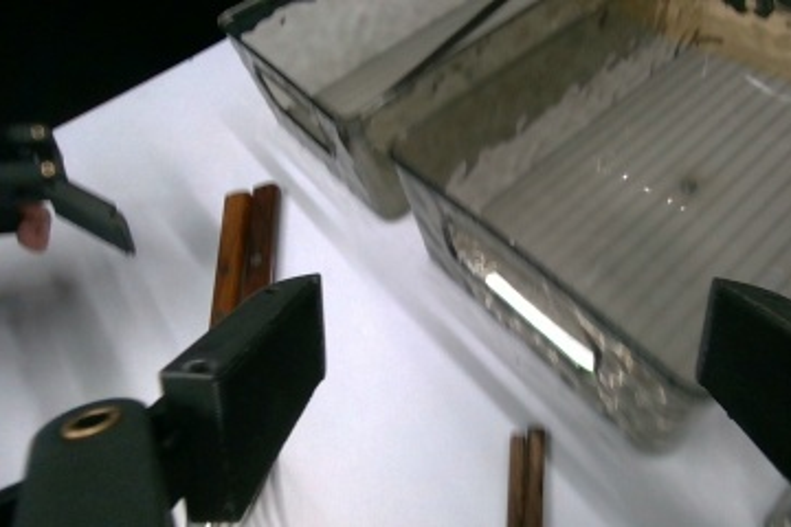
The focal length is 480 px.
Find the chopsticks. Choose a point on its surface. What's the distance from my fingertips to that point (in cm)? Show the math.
Where the fingertips would meet: pixel (501, 291), depth ≈ 11.2 cm
Chopsticks: pixel (526, 479), depth ≈ 18.8 cm
Ahead = object depth - fingertip depth = 18.8 - 11.2 = 7.6 cm
Right of the fingertips ≈ 1.6 cm
Down from the fingertips ≈ 7.9 cm
Distance = √(ahead² + right² + down²) = √(7.6² + 1.6² + 7.9²) = 11.1 cm
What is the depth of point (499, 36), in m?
0.244
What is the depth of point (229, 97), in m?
0.382
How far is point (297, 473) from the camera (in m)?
0.208
